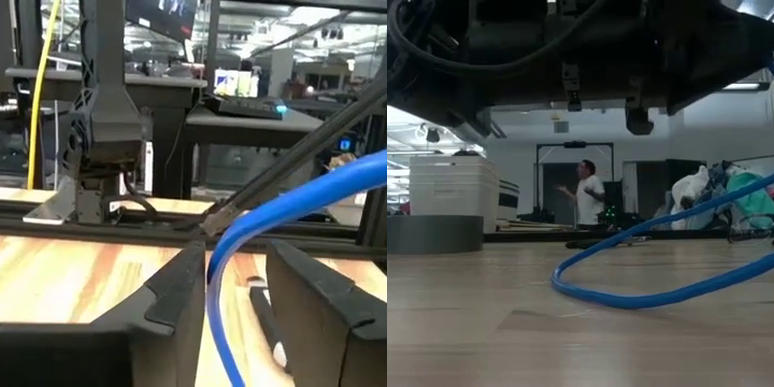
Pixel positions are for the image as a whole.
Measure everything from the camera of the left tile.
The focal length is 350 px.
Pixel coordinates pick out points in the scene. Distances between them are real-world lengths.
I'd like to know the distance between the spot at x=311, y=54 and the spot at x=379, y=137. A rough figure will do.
about 316 centimeters
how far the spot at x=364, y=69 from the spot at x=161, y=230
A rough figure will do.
about 346 centimeters
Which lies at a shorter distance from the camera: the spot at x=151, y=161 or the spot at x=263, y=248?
the spot at x=263, y=248
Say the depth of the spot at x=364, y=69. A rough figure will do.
about 323 centimeters
